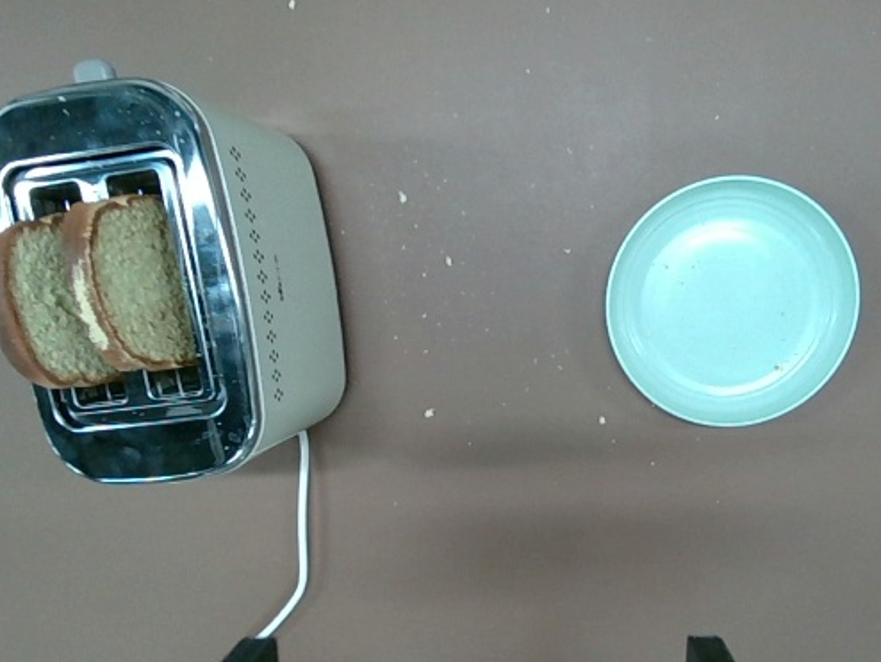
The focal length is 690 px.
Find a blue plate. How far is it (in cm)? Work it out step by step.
Position in the image: (733, 279)
Edges: (607, 301), (858, 301)
Size in pixels = 858 - 607 = 251 px
Actual size: about 19.8 cm
Distance = focal length * actual size / size in pixels = 690 * 19.8 / 251 = 54.4 cm
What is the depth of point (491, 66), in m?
0.551
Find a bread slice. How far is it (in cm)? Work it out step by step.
Position in the image: (127, 288)
Edges: (112, 199), (143, 368)
Size in pixels = sqrt((143 - 112)^2 + (368 - 199)^2) = 172 px
Actual size: about 9.9 cm
Distance = focal length * actual size / size in pixels = 690 * 9.9 / 172 = 39.7 cm
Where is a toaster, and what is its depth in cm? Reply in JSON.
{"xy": [104, 136], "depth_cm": 40.6}
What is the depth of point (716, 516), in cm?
60.2
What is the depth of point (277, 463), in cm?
62.8
